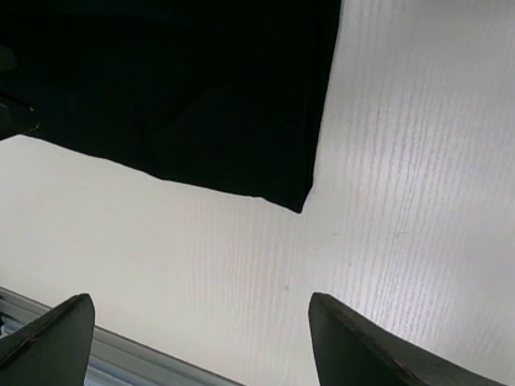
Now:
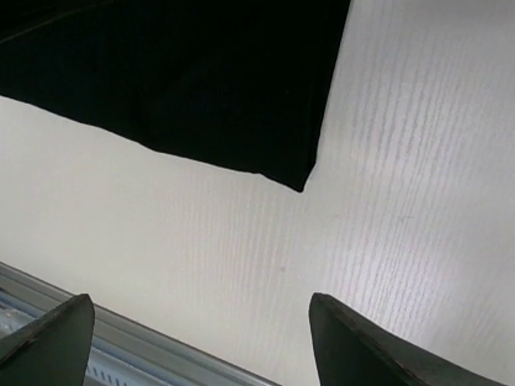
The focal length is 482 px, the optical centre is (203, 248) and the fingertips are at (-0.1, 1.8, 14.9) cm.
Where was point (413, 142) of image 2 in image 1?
[403, 162]
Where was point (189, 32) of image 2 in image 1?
[189, 71]
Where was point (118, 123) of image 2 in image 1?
[125, 155]
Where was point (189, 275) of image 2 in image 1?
[194, 297]
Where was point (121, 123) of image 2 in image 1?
[127, 155]
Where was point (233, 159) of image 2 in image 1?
[234, 184]
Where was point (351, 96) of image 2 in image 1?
[343, 122]
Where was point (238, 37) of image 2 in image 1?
[235, 73]
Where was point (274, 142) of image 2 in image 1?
[272, 167]
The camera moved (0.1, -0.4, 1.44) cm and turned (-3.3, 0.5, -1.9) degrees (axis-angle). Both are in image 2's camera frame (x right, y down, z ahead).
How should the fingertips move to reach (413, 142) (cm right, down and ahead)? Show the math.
Same point in image 1: (403, 162)
Lens distortion: small
Without the rotation = (403, 162) rotated by (3.3, -0.5, 1.9) degrees = (404, 140)
Parallax in x = 404 − 413 = -9 px, too small to triangulate
Depth ≈ 24.1 cm
Right of the camera = (x − centre x) × depth ÷ focal length = (413 − 203) × 24.1 ÷ 482 = 10.5 cm
Down from the camera = (y − centre y) × depth ÷ focal length = (142 − 248) × 24.1 ÷ 482 = -5.3 cm
Offset = (right, down, depth) − fingertips = (10.5, -5.3, 24.1) − (-0.1, 1.8, 14.9) = (10.6, -7.1, 9.2) cm
Between the fingers? no
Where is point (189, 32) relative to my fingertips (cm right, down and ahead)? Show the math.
Same point in image 1: (189, 71)
Lens distortion: small
Without the rotation = (189, 71) rotated by (3.3, -0.5, 1.9) degrees = (191, 38)
Parallax in y = 38 − 32 = 6 px, too small to triangulate
Depth ≈ 25.0 cm
Right of the camera = (x − centre x) × depth ÷ focal length = (189 − 203) × 25.0 ÷ 482 = -0.7 cm
Down from the camera = (y − centre y) × depth ÷ focal length = (32 − 248) × 25.0 ÷ 482 = -11.2 cm
Offset = (right, down, depth) − fingertips = (-0.7, -11.2, 25.0) − (-0.1, 1.8, 14.9) = (-0.6, -13.0, 10.1) cm
Between the fingers? no
